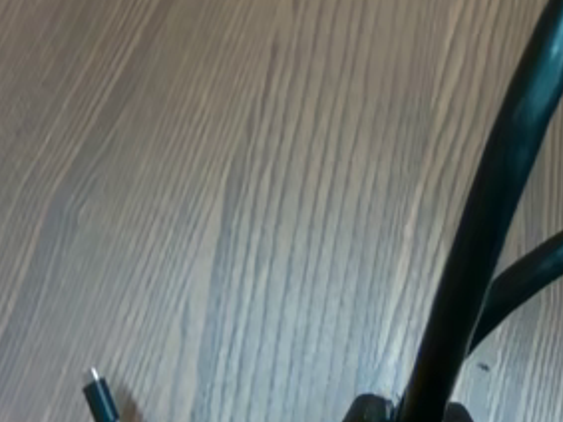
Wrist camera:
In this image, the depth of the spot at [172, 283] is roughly 41.7 cm.
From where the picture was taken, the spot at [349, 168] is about 42.9 cm away.
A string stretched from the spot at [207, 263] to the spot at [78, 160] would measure 11.4 cm.
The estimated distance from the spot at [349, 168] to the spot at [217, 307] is 12.1 cm.
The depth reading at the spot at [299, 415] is 37.7 cm.
